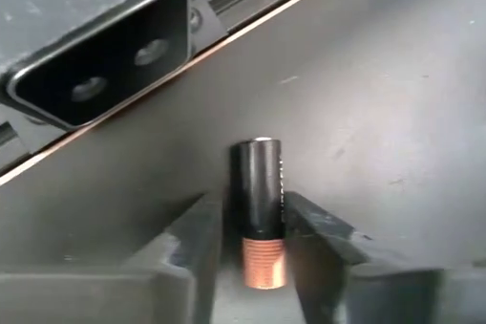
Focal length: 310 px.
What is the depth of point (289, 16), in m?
0.114
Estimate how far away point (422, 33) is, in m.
0.121
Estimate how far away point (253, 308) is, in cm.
11.1
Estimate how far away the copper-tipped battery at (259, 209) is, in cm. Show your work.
Actual size ~ 4.7 cm
Endpoints: (257, 139), (262, 289)
Apparent size = sqrt((262 - 257)**2 + (289 - 139)**2) = 150 px
Depth = focal length * actual size / apparent size = 310 * 4.7 / 150 = 9.7 cm
